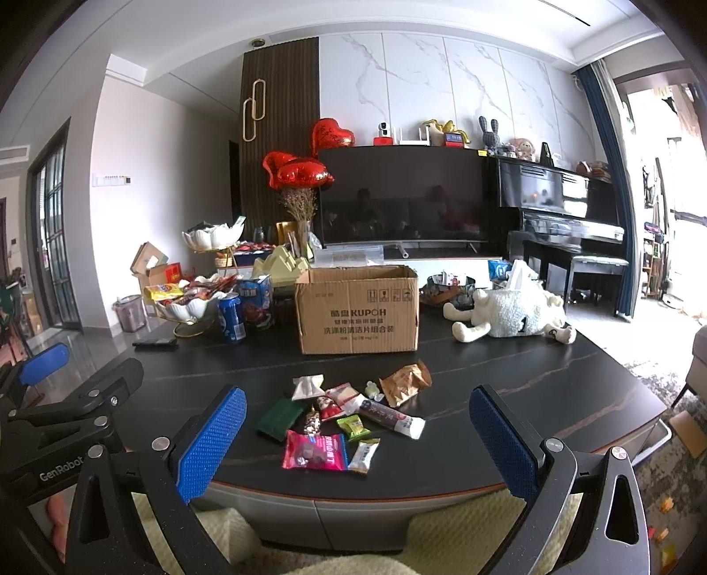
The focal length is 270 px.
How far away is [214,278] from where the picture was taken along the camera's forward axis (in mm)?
784

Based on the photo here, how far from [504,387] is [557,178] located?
204.4cm

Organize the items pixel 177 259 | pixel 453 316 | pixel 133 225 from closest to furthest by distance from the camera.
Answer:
pixel 453 316 < pixel 133 225 < pixel 177 259

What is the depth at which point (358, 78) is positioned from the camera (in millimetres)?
1597

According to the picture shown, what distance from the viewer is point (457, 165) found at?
1689 millimetres

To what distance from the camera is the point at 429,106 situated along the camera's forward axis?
64.90 inches

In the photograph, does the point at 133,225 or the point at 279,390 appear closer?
the point at 279,390

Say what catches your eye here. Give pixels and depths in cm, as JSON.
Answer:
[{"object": "long dark-and-white bar wrapper", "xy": [393, 418], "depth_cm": 34.6}, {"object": "brown crinkled packet", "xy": [404, 382], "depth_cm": 39.8}, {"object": "dark green flat packet", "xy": [278, 418], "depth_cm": 36.1}, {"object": "pink glossy packet", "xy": [316, 450], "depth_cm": 28.8}, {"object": "dark marbled table", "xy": [507, 380], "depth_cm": 41.8}, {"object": "open brown cardboard box", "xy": [358, 309], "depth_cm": 50.6}]

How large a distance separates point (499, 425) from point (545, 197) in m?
2.204

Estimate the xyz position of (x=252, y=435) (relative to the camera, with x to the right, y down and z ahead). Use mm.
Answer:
(-148, 185, 334)

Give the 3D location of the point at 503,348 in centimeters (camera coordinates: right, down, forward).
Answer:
(31.3, 9.5, 52.2)

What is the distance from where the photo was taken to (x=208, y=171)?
2933 millimetres

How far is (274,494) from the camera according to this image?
24.5 centimetres

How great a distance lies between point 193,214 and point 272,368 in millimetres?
3152

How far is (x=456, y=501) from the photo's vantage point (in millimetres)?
233

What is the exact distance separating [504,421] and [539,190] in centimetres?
217.3

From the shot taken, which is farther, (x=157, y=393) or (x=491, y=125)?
(x=491, y=125)

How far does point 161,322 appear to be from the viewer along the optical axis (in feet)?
6.190
